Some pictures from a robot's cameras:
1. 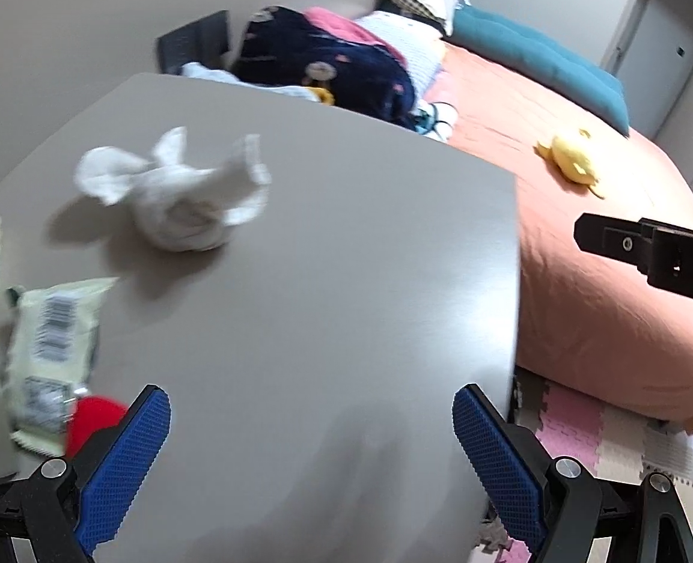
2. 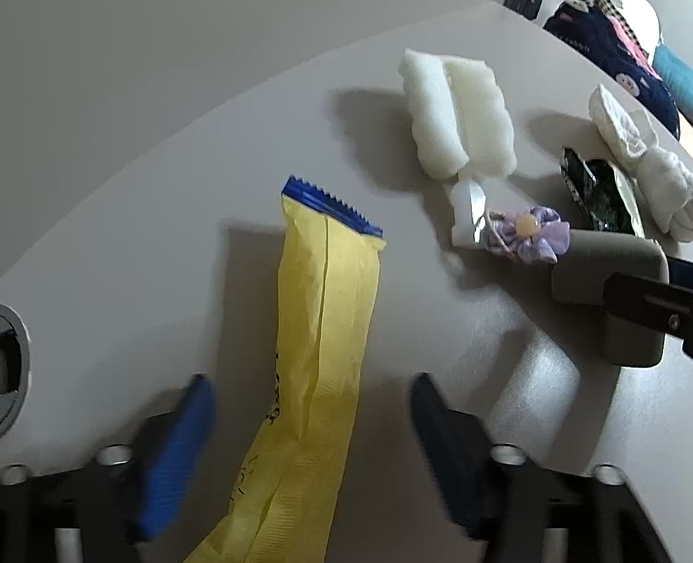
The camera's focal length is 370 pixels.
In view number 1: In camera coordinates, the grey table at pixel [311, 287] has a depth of 0.237 m.
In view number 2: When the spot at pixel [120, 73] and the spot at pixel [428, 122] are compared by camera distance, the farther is the spot at pixel [428, 122].
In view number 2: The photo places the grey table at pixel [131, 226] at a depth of 0.144 m.
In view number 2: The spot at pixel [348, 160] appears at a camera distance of 0.175 m.
